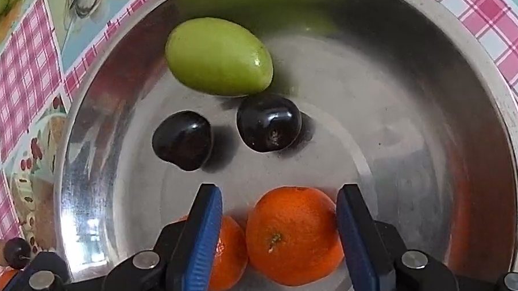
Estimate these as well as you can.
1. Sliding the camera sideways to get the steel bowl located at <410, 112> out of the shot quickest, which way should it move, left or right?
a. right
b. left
b.
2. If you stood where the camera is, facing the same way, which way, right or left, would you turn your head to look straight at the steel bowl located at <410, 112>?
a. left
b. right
b.
